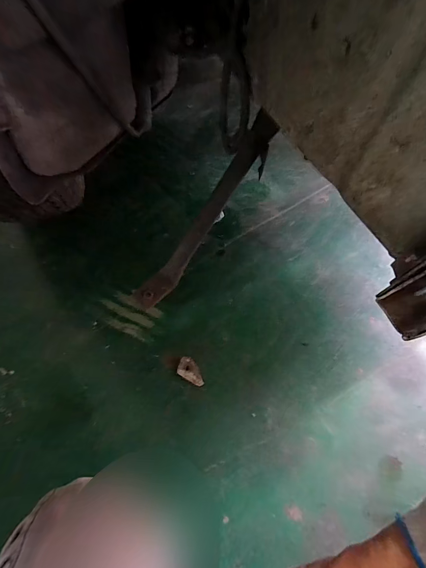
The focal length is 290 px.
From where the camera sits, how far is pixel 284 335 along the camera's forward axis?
0.723 meters

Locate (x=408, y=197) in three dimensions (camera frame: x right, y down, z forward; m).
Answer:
(0.120, -0.053, 0.180)

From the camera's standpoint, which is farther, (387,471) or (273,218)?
(273,218)

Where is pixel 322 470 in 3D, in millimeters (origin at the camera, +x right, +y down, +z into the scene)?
(221, 377, 593)

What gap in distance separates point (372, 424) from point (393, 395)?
92mm

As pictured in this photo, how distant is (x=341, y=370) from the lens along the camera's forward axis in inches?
27.24

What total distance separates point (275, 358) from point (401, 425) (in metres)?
0.305

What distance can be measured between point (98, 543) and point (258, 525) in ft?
1.402

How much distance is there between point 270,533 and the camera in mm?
543

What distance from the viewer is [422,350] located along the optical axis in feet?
2.359

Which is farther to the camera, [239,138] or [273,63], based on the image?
[239,138]

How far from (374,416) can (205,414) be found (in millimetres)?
376

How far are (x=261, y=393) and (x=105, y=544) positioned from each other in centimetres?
45.6

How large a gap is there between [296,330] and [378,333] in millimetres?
211

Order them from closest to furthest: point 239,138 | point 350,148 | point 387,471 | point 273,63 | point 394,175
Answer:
1. point 394,175
2. point 350,148
3. point 273,63
4. point 239,138
5. point 387,471

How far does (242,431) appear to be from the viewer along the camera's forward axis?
2.020ft

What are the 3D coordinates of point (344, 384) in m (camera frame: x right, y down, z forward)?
(0.303, 0.230, 0.677)

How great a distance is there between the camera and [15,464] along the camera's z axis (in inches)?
22.29

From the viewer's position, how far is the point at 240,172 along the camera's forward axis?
0.303 m

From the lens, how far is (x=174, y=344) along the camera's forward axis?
682 mm

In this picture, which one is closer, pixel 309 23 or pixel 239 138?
pixel 309 23

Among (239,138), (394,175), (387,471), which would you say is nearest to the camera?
(394,175)

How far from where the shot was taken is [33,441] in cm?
56.8
